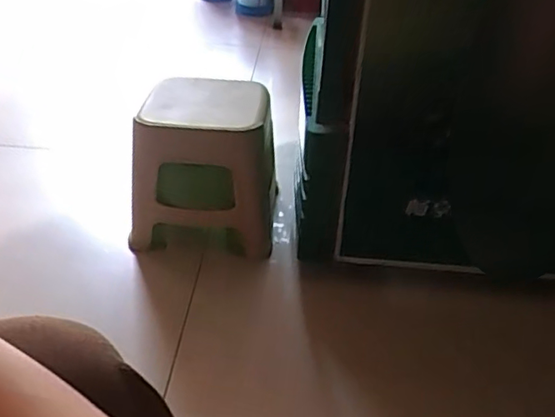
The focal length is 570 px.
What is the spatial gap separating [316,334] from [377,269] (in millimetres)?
218

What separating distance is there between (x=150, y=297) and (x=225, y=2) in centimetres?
171.5

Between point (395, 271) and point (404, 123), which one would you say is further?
point (395, 271)

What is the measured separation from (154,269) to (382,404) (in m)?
0.552

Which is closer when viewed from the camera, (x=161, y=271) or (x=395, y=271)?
(x=395, y=271)

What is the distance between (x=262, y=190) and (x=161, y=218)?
217 millimetres

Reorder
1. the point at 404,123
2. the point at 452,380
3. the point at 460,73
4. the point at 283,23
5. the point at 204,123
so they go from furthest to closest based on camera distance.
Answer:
the point at 283,23, the point at 452,380, the point at 204,123, the point at 404,123, the point at 460,73

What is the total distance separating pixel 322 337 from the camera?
3.816 ft

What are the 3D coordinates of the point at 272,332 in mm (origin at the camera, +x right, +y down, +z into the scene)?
(-9, 256, 1176)

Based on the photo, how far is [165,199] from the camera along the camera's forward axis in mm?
1095

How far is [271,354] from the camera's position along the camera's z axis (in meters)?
1.194

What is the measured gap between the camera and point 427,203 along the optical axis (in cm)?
95.0

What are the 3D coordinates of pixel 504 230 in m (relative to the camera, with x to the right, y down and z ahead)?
(0.375, 0.036, 0.938)

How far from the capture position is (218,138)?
40.10 inches

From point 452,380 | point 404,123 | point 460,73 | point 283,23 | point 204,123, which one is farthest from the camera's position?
point 283,23

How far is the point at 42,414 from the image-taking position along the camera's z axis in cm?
22.9

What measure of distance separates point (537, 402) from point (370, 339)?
0.327 metres

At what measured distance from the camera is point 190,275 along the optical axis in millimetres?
1177

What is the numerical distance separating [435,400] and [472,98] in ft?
2.093

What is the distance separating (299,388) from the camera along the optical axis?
1.211m

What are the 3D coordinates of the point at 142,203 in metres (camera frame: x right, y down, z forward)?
(-0.263, -0.011, 1.108)

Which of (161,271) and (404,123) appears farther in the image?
(161,271)

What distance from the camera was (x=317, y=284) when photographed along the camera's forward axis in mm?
1101
